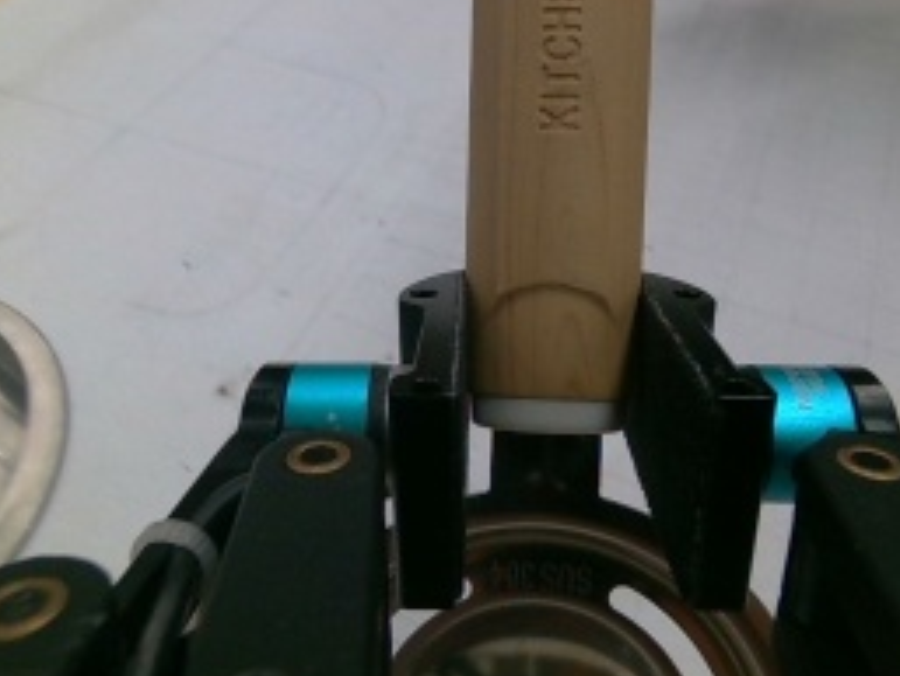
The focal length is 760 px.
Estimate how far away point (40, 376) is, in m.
0.236
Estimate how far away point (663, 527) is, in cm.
8.1
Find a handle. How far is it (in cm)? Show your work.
Position in the image: (562, 36)
Edge pixels: (469, 154), (641, 158)
Size in pixels = sqrt((641 - 469)**2 + (158 - 154)**2) = 172 px
Real size ~ 2.0 cm
Distance from the camera = focal length * real size / size in pixels = 760 * 2.0 / 172 = 8.8 cm
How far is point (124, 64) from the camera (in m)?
0.353
